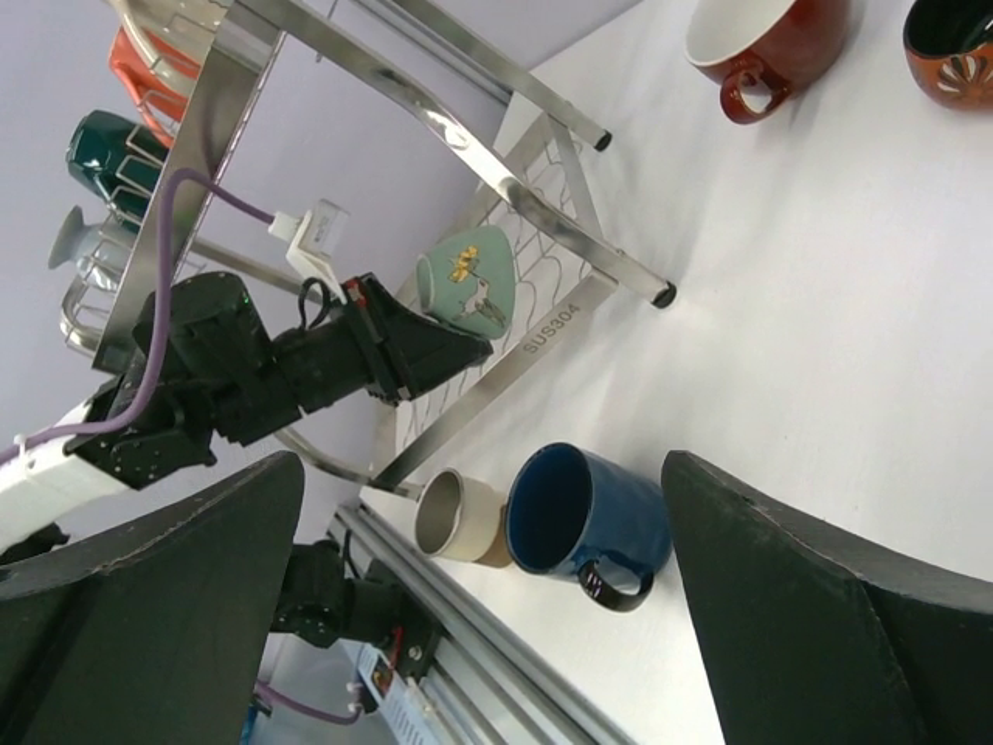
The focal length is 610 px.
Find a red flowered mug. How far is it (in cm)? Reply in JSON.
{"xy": [773, 45], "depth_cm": 41.1}
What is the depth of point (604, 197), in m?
0.646
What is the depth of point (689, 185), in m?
0.537
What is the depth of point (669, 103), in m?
0.609
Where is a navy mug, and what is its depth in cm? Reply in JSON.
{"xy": [553, 523], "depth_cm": 45.3}
